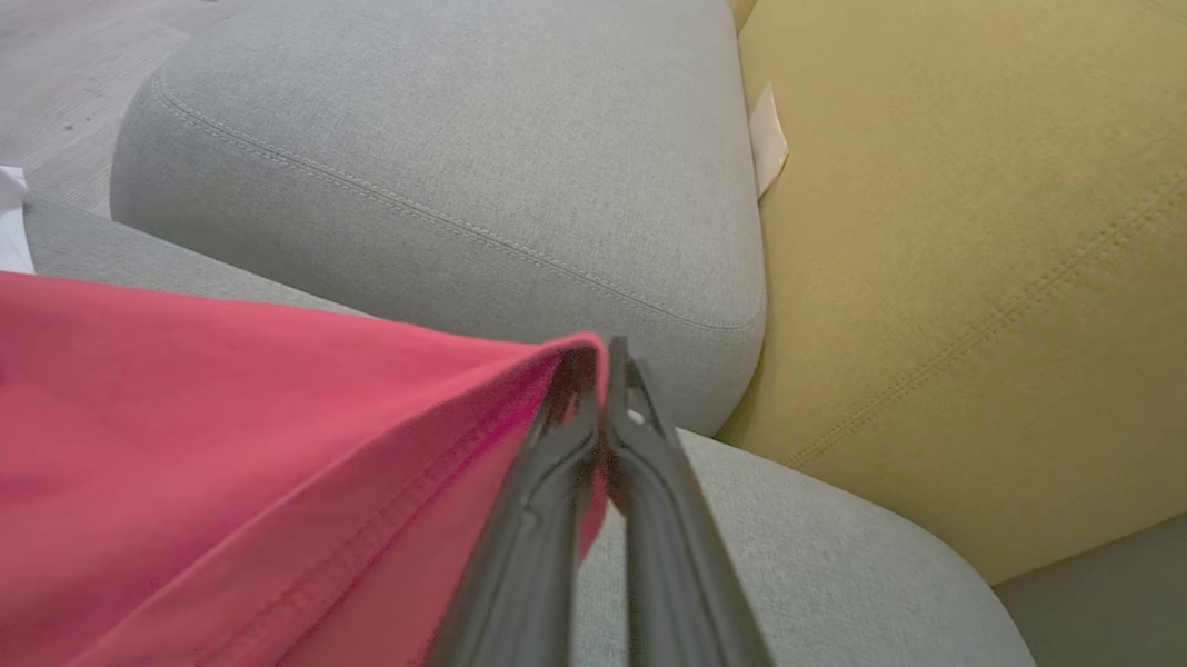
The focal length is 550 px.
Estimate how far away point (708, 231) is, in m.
0.508
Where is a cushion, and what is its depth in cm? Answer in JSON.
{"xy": [444, 140], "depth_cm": 43.4}
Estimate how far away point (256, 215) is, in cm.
39.8
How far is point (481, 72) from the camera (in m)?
0.511
